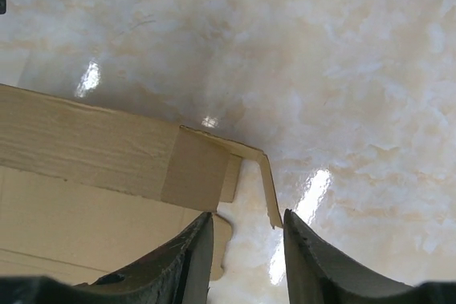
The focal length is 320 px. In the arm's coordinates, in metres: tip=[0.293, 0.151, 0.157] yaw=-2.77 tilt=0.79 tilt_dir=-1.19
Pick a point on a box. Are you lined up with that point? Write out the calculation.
Box: pixel (100, 184)
Where the gripper would land, going straight down: (251, 184)
Error right in the image ≈ -0.090 m
Error up in the image ≈ 0.011 m
Image right, in the arm's axes = (cos(yaw), sin(yaw)) = (cos(-2.77), sin(-2.77)) = (-0.932, -0.363)
Image up, in the arm's axes = (-sin(yaw), cos(yaw)) = (0.363, -0.932)
Move = error right × image right + error up × image up = -0.090 × (-0.932, -0.363) + 0.011 × (0.363, -0.932) = (0.088, 0.022) m
Target = tip + move = (0.293, 0.151) + (0.088, 0.022) = (0.381, 0.173) m
Distance to move = √(0.088² + 0.022²) = 0.091 m
Lined up (within 0.02 m)? 0.091 ≥ 0.02, so no
